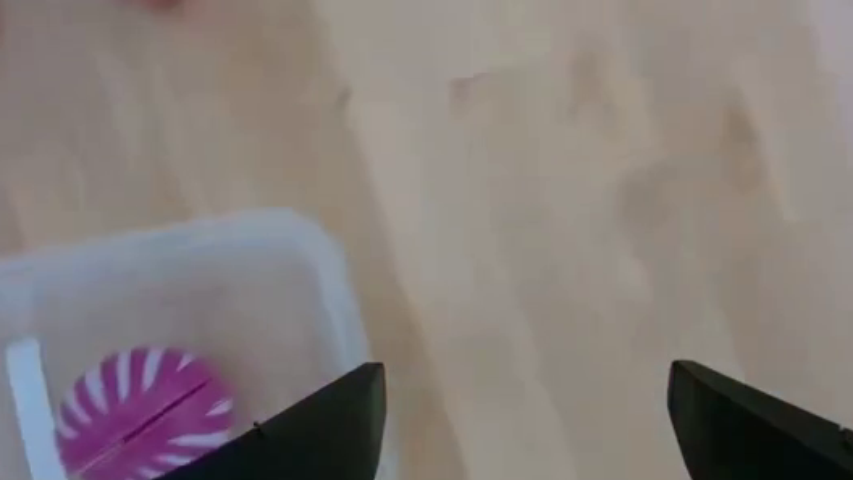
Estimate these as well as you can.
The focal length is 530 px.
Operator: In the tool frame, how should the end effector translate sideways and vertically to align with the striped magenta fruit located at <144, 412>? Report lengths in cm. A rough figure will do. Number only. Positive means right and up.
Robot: [-13, -5]
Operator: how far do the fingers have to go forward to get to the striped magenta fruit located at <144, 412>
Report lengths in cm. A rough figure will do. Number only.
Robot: 6
